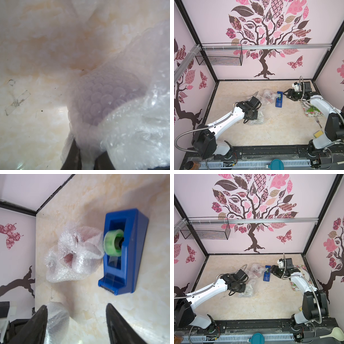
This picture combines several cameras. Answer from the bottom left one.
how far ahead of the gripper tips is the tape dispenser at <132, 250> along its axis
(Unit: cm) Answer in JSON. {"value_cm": 9.9}
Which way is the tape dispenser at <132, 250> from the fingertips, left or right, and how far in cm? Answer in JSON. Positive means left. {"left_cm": -10.1}
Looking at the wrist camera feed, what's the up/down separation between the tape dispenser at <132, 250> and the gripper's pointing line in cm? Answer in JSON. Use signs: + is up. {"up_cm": 1.8}
